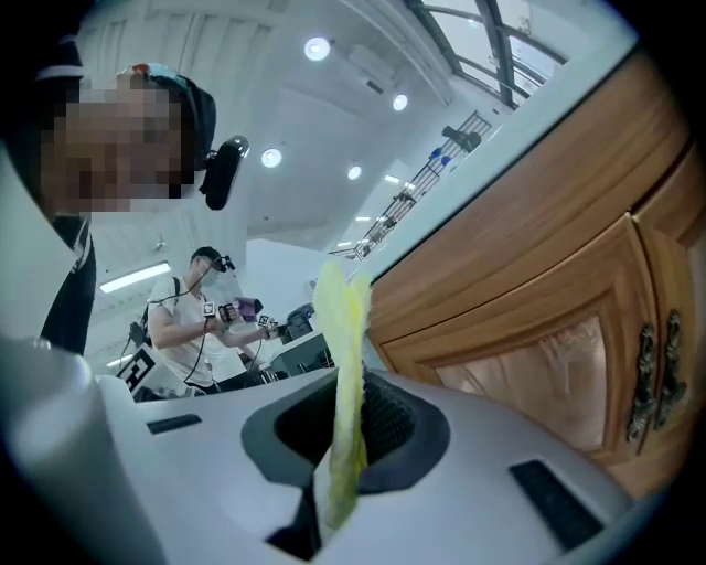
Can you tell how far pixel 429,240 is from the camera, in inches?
5.5 in
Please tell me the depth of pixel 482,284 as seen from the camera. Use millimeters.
117 mm
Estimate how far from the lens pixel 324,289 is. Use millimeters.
111 mm
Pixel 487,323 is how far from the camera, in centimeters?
12.1 cm
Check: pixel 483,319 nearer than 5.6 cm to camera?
No
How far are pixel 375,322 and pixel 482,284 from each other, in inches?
5.4 in
